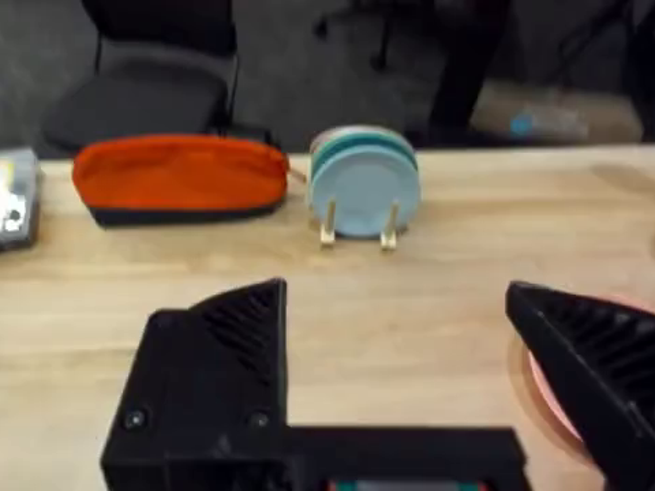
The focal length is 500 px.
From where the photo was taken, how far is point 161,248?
550 millimetres

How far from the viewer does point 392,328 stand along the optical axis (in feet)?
1.675

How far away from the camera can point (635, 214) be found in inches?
24.99

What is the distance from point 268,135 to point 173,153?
1.331 meters

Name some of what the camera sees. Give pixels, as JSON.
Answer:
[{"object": "plate", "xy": [554, 407]}]

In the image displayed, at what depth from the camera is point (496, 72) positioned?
2514 mm

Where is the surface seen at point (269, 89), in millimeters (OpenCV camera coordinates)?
(-270, -721, 2285)

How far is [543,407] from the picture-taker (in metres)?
0.474

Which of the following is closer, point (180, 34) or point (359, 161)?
point (359, 161)

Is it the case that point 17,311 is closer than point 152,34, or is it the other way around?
point 17,311

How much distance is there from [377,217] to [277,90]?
6.178 feet

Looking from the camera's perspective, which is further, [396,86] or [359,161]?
[396,86]

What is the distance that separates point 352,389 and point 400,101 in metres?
2.007

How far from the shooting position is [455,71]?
70.77 inches

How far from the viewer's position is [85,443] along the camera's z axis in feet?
1.365

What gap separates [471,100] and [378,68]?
703 mm

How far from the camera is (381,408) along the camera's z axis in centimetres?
46.0

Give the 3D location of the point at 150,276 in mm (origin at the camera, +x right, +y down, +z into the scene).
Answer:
(-192, 33, 525)
